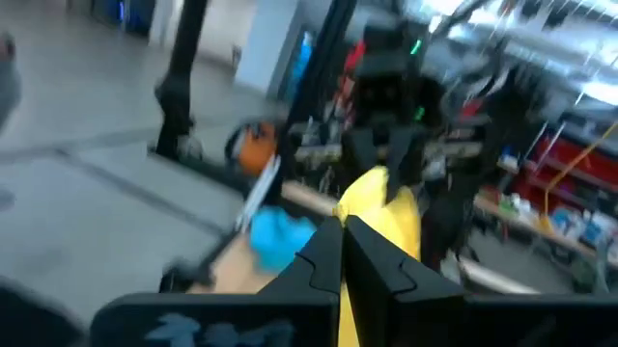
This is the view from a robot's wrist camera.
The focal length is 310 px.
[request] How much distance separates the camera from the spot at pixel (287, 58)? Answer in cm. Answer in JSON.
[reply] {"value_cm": 442}
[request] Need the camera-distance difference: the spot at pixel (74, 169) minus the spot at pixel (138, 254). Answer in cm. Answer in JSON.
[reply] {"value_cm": 44}
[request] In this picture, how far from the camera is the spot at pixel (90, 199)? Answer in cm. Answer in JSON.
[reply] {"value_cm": 176}
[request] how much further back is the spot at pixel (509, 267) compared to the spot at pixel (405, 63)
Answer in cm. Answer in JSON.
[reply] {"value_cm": 258}
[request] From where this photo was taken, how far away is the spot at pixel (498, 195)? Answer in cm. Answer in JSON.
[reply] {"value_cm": 224}
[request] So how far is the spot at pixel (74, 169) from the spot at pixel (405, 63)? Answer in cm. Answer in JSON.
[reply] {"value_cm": 231}
